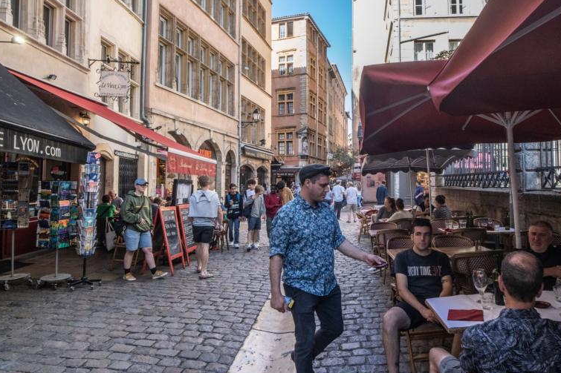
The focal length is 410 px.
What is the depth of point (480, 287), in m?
2.936
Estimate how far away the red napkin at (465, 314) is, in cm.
267.0
